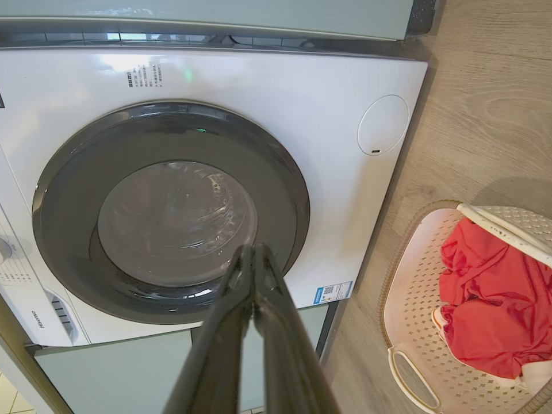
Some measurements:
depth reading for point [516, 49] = 421 millimetres
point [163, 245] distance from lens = 565 millimetres
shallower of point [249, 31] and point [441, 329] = point [249, 31]
